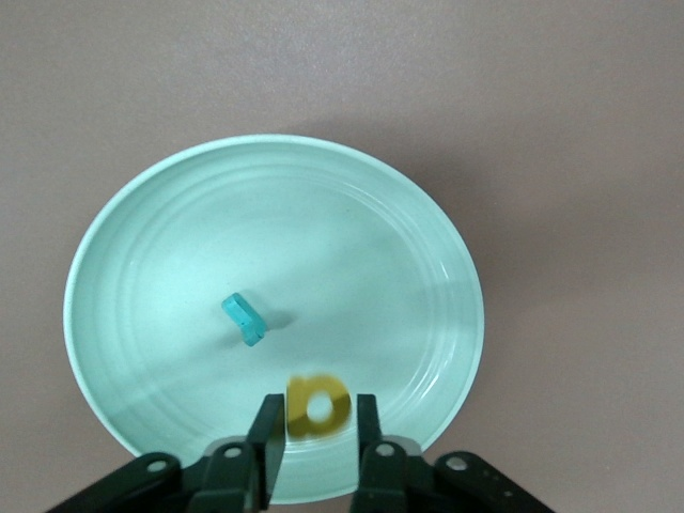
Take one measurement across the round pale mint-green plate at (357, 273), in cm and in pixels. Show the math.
Actual size ≈ 18.9 cm
Opposite edges: (64, 310), (478, 282)
Apparent size = sqrt((478 - 64)^2 + (310 - 282)^2) = 415 px
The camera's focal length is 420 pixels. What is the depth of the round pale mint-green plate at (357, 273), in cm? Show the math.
Distance = focal length * actual size / apparent size = 420 * 18.9 / 415 = 19.1 cm
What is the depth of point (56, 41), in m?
0.175
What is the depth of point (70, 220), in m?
0.198
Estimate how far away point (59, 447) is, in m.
0.237
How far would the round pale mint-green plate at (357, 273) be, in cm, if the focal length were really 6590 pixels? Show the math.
Distance = focal length * actual size / apparent size = 6590 * 18.9 / 415 = 300.1 cm
